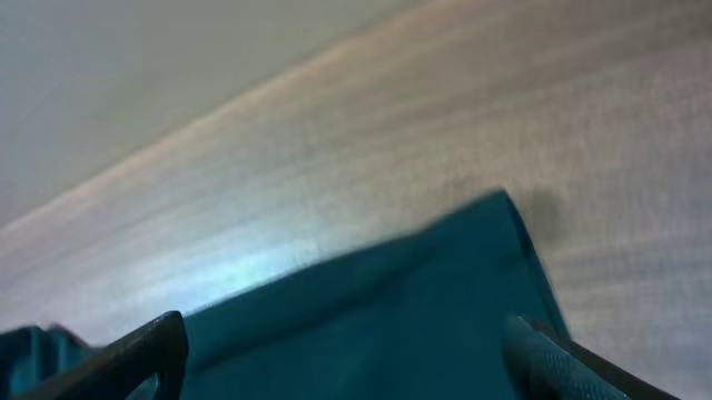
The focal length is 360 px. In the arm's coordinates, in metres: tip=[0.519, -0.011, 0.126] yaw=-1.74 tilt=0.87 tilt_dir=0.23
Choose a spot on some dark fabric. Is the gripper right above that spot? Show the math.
Dark fabric: at (376, 327)
Spot straight below the gripper: (450, 332)
Error right in the picture ~ -0.046 m
Error up in the picture ~ 0.003 m
Picture right, in the arm's axes = (cos(yaw), sin(yaw)) = (cos(-1.74), sin(-1.74)) = (-0.168, -0.986)
Picture up, in the arm's axes = (-sin(yaw), cos(yaw)) = (0.986, -0.168)
Move = error right * picture right + error up * picture up = -0.046 * (-0.168, -0.986) + 0.003 * (0.986, -0.168) = (0.011, 0.045) m
New position = tip + move = (0.519, -0.011) + (0.011, 0.045) = (0.530, 0.034) m
Distance to move = sqrt(0.011**2 + 0.045**2) = 0.046 m
Lined up (within 0.02 m)? 0.046 >= 0.02, so no
